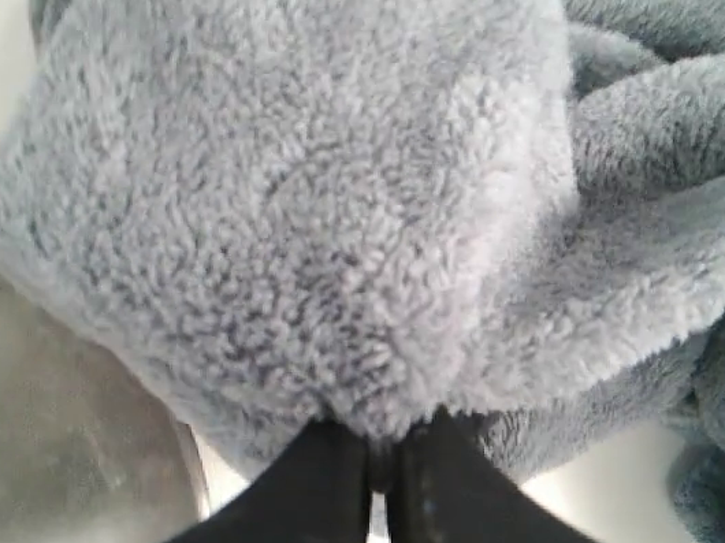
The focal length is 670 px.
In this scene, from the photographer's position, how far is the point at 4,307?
19.9 cm

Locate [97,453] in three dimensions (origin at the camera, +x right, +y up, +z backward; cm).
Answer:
(-7.8, -5.3, -20.1)

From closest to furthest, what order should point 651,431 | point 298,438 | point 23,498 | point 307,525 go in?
1. point 307,525
2. point 298,438
3. point 23,498
4. point 651,431

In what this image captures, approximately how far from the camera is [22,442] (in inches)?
7.76

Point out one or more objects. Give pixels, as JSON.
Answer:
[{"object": "towel", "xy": [292, 209]}]

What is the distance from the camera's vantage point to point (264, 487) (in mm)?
77

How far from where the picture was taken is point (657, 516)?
0.833 ft

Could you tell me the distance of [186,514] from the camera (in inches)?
8.08

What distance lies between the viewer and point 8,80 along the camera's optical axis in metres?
0.213

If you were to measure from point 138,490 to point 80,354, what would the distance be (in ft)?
0.144

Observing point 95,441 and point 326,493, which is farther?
point 95,441

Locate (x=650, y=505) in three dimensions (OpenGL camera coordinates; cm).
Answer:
(10.8, -8.7, -25.4)

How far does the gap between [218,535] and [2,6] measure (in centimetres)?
21.1

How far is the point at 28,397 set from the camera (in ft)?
0.650

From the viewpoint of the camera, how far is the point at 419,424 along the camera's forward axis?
0.310ft

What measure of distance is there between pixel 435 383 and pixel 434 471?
0.020 m

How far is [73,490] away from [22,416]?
26mm

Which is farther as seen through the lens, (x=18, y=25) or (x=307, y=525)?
(x=18, y=25)
